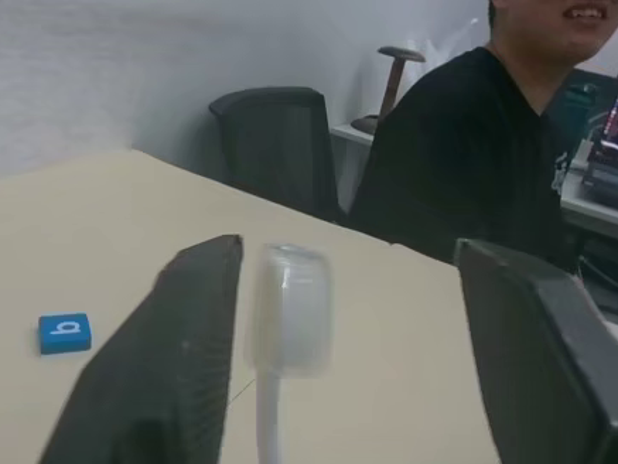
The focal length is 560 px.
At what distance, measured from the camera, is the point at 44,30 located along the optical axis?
74.2cm

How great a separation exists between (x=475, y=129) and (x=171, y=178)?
474 millimetres

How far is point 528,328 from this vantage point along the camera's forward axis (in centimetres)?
7.3

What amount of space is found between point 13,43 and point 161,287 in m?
0.769

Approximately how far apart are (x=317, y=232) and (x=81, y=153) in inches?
15.37

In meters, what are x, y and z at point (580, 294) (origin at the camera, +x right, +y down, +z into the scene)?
(0.037, 0.009, 0.076)

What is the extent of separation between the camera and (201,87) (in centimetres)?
104.2

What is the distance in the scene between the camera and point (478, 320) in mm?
98

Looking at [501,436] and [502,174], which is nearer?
[501,436]

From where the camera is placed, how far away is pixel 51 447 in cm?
6.4

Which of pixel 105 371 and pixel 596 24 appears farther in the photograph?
pixel 596 24

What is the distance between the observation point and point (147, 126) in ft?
3.164

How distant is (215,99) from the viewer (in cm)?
109.1

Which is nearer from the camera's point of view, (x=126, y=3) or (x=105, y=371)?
(x=105, y=371)

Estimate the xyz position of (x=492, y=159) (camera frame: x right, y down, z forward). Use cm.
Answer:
(28.1, -11.2, 85.0)

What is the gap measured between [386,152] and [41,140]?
0.518 meters

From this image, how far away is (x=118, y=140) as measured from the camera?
3.022ft

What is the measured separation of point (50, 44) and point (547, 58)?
724 mm

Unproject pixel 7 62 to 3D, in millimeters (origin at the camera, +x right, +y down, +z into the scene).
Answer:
(-390, -220, 714)

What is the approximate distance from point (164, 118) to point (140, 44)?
143mm

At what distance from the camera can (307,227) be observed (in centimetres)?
82.0
